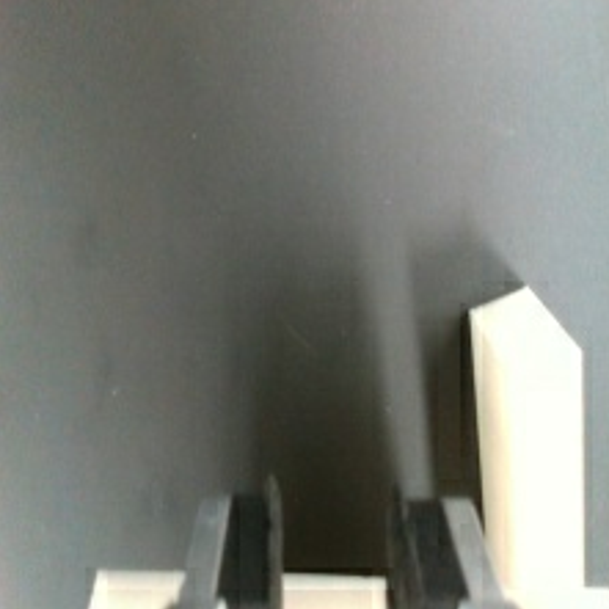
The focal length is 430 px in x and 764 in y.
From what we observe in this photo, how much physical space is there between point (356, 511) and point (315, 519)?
0.63 inches

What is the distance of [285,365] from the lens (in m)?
0.154

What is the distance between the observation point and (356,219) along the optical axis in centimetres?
14.4

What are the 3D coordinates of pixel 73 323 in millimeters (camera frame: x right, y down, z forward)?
(-78, 4, 148)

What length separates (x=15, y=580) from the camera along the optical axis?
6.63 inches

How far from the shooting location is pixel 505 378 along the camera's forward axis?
0.129 meters

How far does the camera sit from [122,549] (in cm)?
16.7

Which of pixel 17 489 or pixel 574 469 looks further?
pixel 17 489

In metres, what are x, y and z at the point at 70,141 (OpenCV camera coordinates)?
(-0.072, -0.028, 0.136)

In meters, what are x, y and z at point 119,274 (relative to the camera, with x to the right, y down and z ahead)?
(-0.061, -0.006, 0.145)

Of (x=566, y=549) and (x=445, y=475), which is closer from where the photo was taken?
(x=566, y=549)

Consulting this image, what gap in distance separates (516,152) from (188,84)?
0.105 meters

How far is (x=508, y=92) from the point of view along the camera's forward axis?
138 mm

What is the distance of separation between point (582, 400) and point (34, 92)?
196 millimetres

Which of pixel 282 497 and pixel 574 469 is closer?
pixel 574 469

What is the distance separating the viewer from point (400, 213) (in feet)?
0.474

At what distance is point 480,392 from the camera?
154mm

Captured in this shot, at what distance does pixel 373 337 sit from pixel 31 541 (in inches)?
5.29

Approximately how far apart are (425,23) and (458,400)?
76 mm

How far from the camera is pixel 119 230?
0.142m

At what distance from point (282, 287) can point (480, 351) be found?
68 millimetres
